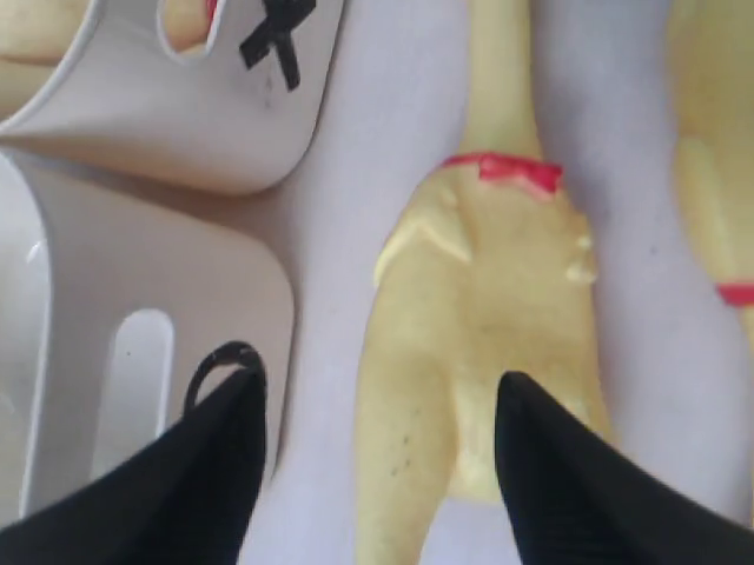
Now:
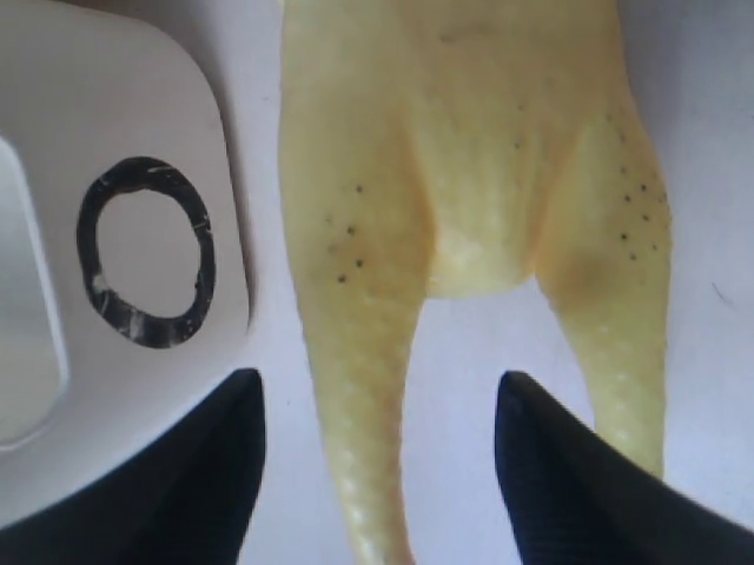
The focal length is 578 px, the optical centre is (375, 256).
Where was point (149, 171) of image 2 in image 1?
[241, 351]
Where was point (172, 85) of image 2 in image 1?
[270, 290]
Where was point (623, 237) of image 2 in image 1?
hidden
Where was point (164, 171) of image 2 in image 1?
[250, 352]
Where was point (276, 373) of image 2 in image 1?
[275, 536]
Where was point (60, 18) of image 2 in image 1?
[216, 236]
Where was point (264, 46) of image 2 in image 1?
[339, 274]
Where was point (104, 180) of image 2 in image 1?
[216, 355]
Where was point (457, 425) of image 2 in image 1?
out of view
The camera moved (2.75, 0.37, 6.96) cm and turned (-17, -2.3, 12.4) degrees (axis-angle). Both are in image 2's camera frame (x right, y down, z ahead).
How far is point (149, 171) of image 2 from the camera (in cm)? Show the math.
In image 1: (241, 351)
Lens distortion: small
With the camera's turn undone = (241, 351) rotated by (17, 2.3, -12.4) degrees = (271, 203)
Disparity in x = 271 - 149 = 122 px
Pixels from centre = 271 - 375 = -104 px
Depth = (focal length × move right - pixels from centre × move ahead) / disparity = (578 × 2.75 - (-104) × 6.96) / 122 = (1589.5 - (-723.84)) / 122 = 2313.34 / 122 = 19.0 cm
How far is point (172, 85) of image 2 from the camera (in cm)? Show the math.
In image 1: (270, 290)
Lens distortion: small
With the camera's turn undone = (270, 290) rotated by (17, 2.3, -12.4) degrees = (283, 137)
Disparity in x = 283 - 172 = 111 px
Pixels from centre = 283 - 375 = -92 px
Depth = (focal length × move right - pixels from centre × move ahead) / disparity = (578 × 2.75 - (-92) × 6.96) / 111 = (1589.5 - (-640.32)) / 111 = 2229.82 / 111 = 20.1 cm
